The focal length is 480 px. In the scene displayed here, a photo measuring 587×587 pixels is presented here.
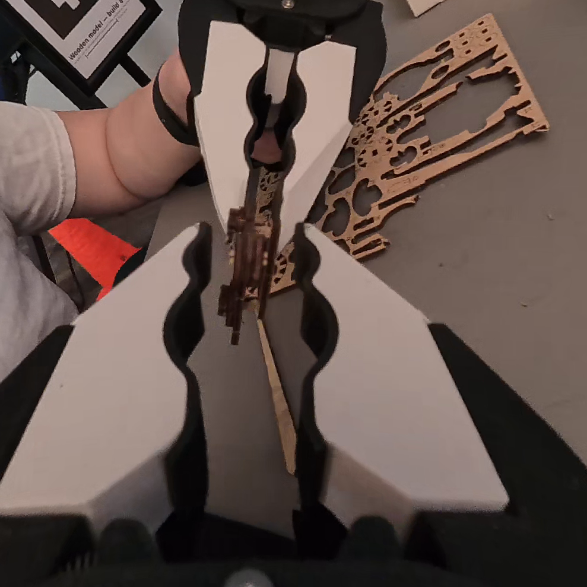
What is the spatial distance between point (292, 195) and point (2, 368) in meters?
0.279

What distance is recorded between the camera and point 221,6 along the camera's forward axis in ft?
0.665

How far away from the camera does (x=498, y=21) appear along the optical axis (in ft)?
0.991

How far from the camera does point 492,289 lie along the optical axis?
0.202m

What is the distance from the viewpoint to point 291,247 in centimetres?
28.8

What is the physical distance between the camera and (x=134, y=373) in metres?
0.082

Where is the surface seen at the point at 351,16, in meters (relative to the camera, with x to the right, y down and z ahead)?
(0.024, -0.124, 0.210)

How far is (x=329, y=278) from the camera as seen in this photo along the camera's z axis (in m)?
0.109

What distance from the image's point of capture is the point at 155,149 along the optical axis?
420mm

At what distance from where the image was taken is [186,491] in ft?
0.250

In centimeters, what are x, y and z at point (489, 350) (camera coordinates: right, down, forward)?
(7.2, 2.1, 18.9)

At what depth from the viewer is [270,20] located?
0.208 m

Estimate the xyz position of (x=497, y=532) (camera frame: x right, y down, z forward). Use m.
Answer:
(0.025, 0.030, 0.064)

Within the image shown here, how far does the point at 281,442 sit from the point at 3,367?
0.778 feet
